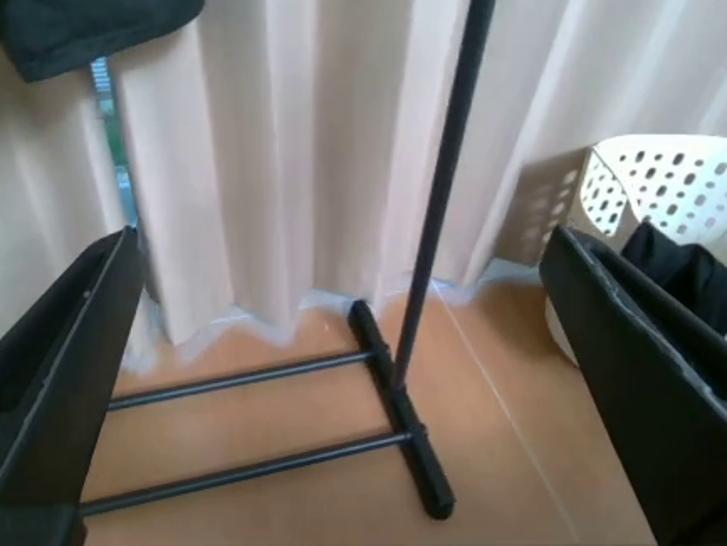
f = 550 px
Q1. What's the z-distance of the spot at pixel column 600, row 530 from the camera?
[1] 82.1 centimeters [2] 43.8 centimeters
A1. 1

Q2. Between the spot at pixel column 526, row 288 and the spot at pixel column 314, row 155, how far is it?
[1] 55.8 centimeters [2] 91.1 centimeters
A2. 1

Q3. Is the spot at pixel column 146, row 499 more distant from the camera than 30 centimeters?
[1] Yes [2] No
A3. 1

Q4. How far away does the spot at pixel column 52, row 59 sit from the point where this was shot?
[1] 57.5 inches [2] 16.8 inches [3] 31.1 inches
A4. 2

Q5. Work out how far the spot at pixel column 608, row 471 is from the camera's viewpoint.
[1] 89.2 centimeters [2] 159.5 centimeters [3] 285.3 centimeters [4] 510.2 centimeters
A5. 1

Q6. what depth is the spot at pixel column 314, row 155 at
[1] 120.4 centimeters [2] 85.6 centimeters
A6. 2

